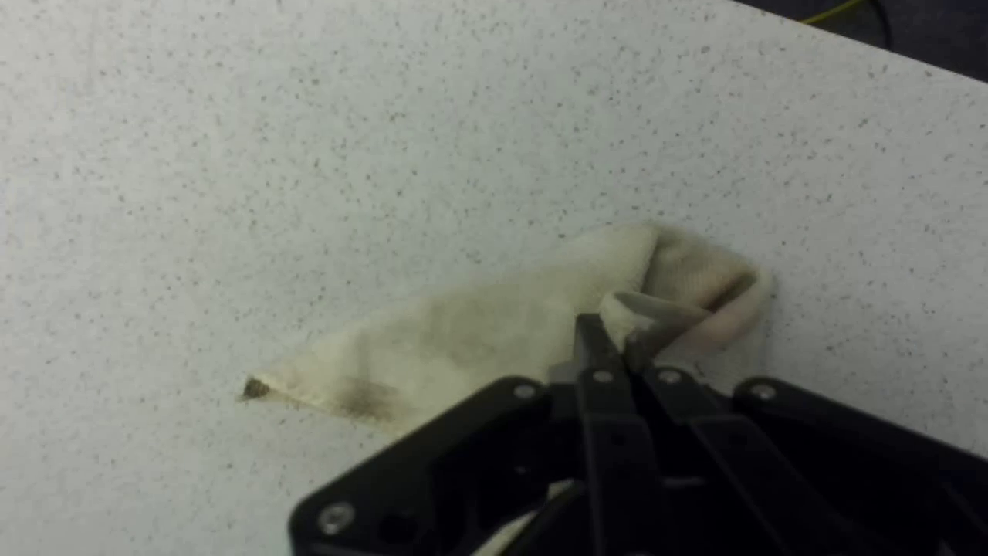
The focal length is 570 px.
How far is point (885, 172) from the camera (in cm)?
21.4
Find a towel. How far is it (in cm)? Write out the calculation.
Position in the image: (386, 373)
Edges: (270, 365), (770, 293)
Apparent span = sqrt((770 - 270)**2 + (365 - 293)**2) = 505 px
True span ~ 20.8 cm
Distance from the camera = focal length * true span / apparent span = 570 * 20.8 / 505 = 23.5 cm
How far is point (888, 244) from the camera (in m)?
0.223
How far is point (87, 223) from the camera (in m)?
0.232
